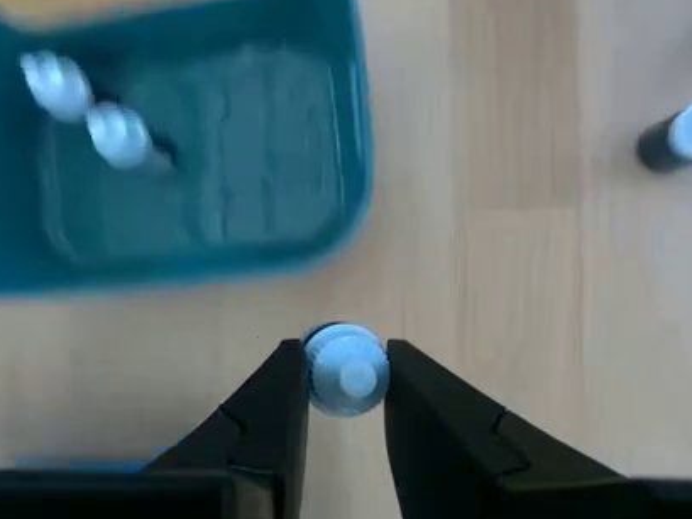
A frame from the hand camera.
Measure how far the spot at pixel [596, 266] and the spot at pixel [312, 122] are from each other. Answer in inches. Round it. 5in
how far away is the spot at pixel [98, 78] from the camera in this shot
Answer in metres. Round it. 0.22m
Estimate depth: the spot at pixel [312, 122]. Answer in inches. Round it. 9in
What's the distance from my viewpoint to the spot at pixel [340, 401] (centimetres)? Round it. 10cm
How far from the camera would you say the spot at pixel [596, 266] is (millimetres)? 215mm
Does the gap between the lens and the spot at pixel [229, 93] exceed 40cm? no
